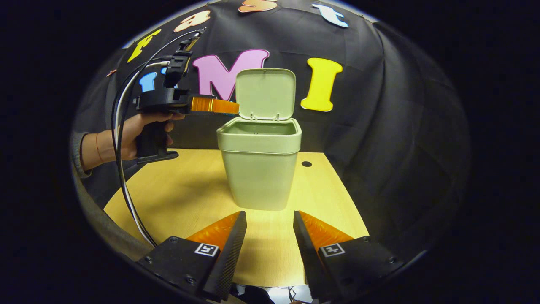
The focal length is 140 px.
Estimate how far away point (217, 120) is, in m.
0.635
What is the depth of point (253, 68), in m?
0.452
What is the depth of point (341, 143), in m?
0.692
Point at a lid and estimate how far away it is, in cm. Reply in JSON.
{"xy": [265, 85], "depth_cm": 37.2}
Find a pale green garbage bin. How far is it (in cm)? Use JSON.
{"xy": [259, 137], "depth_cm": 28.0}
